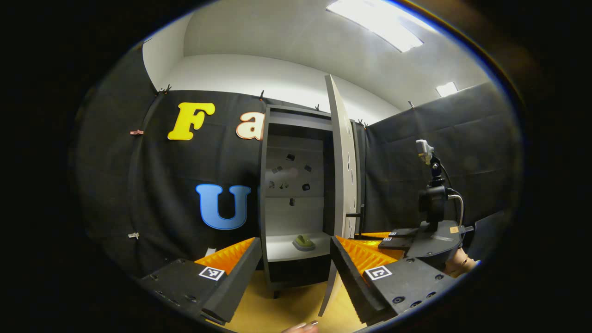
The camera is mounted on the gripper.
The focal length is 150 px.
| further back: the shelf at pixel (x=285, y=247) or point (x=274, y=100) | point (x=274, y=100) |
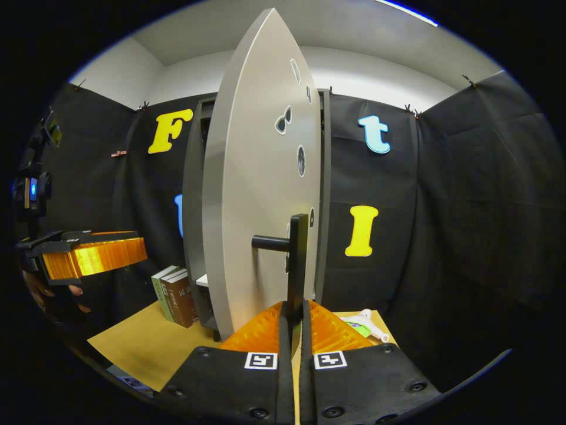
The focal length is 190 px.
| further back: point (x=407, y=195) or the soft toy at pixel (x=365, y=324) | point (x=407, y=195) |
